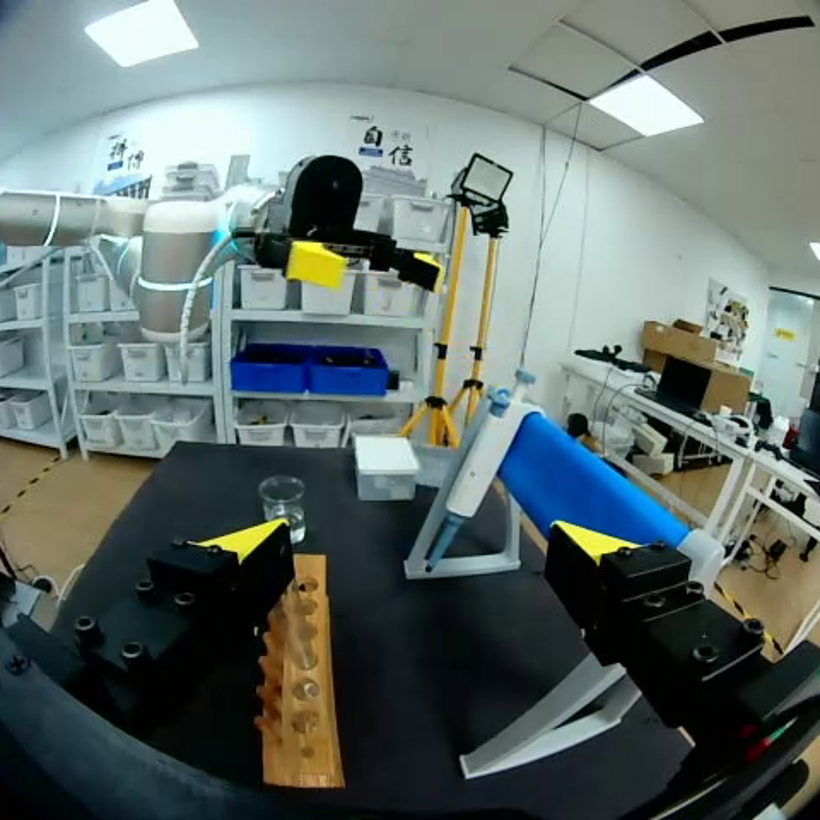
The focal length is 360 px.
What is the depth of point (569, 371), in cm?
240.3
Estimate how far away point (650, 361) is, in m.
2.859
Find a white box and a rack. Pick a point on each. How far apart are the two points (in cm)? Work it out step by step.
White box: at (386, 462), depth ≈ 62.1 cm
Rack: at (120, 316), depth ≈ 145.5 cm
Offset in the image plane ≈ 173.1 cm
Depth offset = 145.5 - 62.1 = 83.4 cm
Distance = sqrt(offset in the image plane^2 + depth offset^2) = sqrt(173.1^2 + 83.4^2) = 192.1 cm
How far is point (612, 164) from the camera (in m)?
2.340
